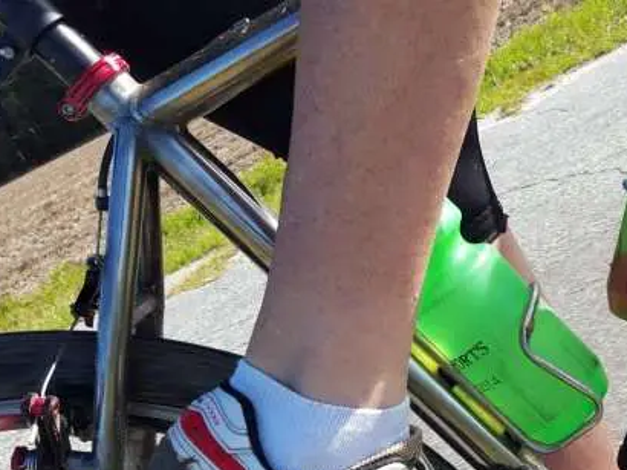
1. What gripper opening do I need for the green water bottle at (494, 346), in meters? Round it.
0.08 meters or so.
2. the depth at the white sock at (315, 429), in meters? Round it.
It's about 1.08 meters away.
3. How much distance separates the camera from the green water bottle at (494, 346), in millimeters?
1265 millimeters or so.
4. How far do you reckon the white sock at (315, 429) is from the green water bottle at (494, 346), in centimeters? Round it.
My estimate is 22 centimeters.
